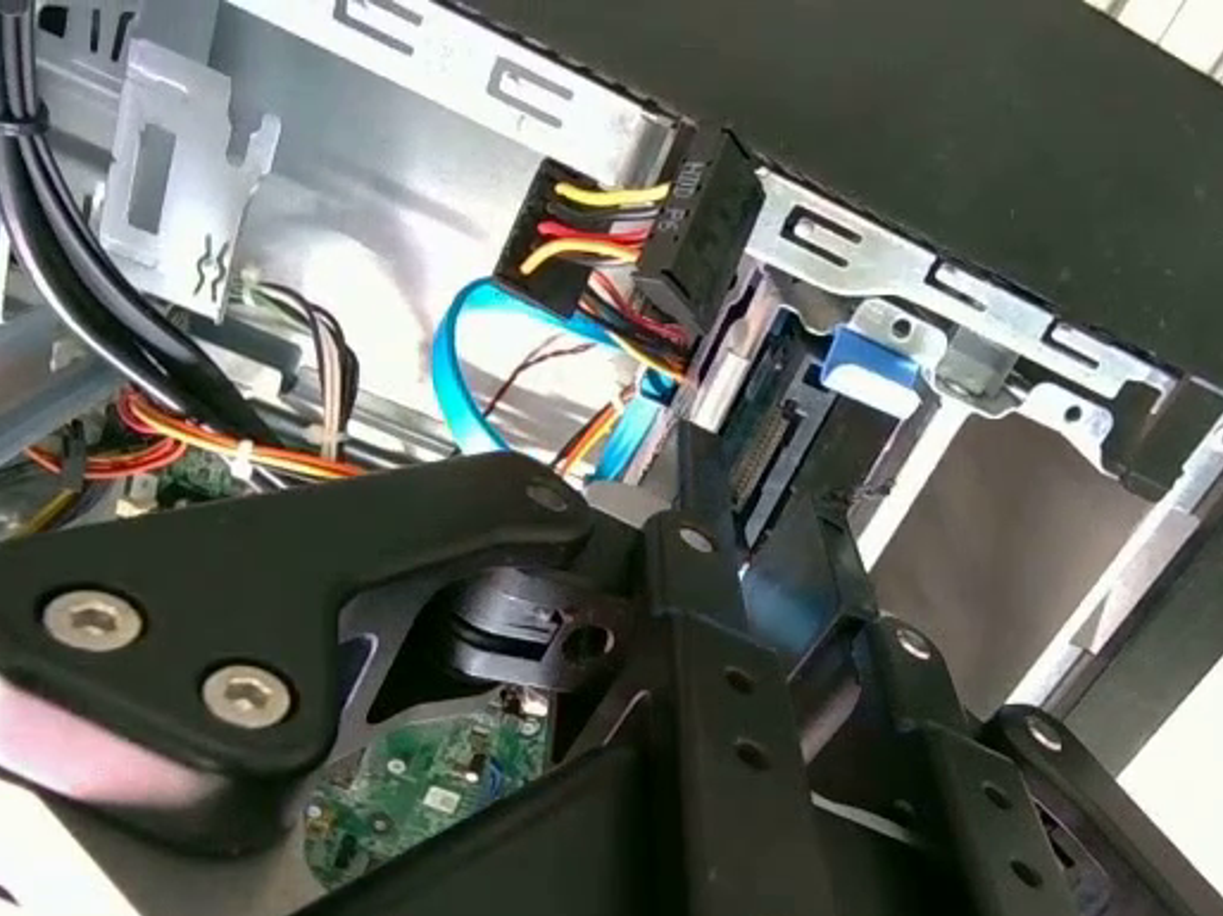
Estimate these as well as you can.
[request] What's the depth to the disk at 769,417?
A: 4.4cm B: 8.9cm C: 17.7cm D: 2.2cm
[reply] C
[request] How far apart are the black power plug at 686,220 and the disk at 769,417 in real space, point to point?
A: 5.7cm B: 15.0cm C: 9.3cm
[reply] A
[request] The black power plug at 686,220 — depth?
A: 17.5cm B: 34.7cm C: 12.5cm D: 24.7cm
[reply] C
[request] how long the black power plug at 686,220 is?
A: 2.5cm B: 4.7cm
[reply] A
